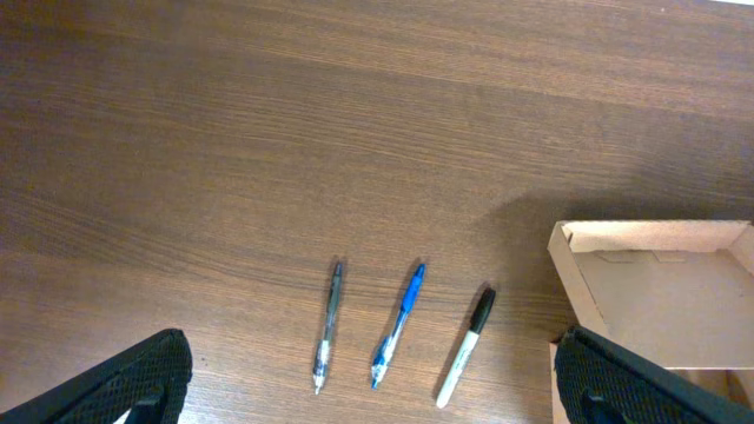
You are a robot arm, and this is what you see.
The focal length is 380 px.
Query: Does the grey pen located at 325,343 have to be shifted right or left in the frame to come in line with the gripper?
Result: Right
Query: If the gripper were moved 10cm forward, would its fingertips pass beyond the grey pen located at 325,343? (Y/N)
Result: N
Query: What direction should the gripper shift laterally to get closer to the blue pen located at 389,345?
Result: Right
